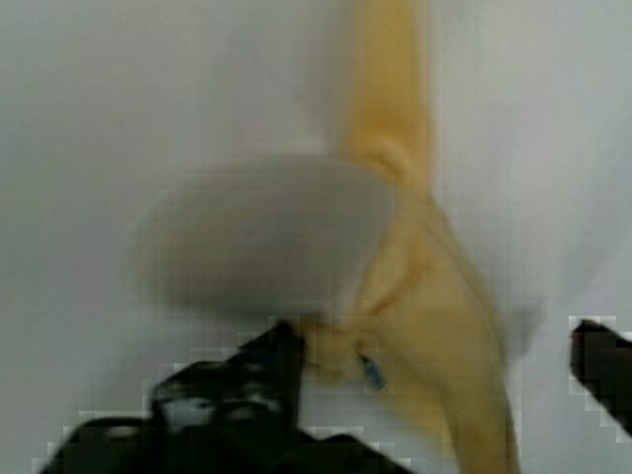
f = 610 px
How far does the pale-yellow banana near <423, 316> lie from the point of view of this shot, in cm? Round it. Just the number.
17
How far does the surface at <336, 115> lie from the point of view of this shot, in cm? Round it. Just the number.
16
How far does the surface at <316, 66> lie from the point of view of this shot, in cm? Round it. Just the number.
16
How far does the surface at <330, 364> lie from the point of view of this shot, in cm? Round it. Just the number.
17
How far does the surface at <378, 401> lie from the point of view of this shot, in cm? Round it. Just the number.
17
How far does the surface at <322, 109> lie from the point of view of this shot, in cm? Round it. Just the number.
16
